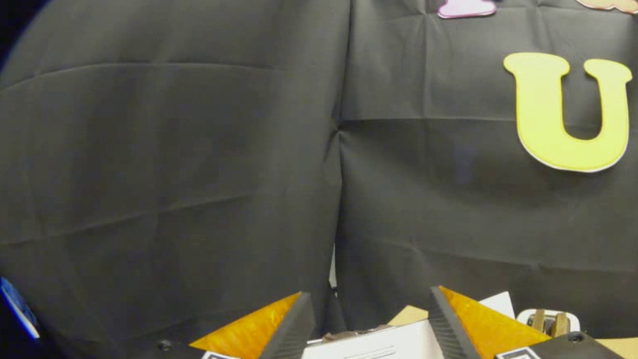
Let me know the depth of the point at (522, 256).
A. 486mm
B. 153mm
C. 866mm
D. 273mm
A.
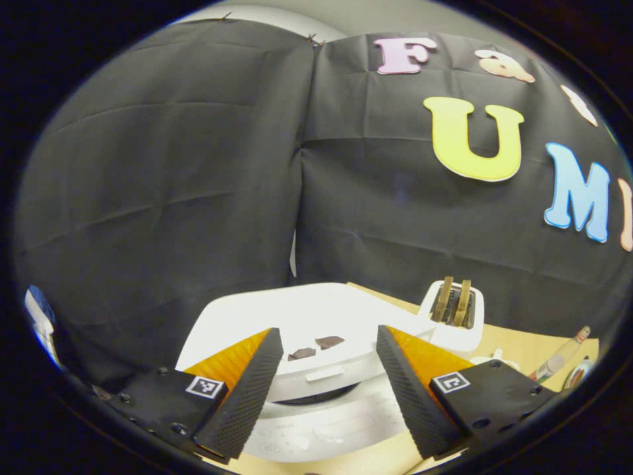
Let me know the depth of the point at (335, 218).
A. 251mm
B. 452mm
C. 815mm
C.
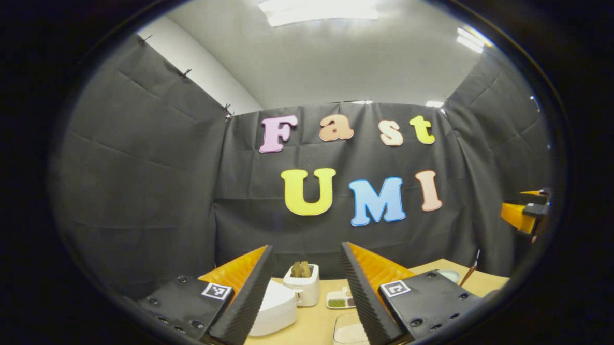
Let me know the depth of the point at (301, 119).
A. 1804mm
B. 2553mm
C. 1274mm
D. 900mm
C.
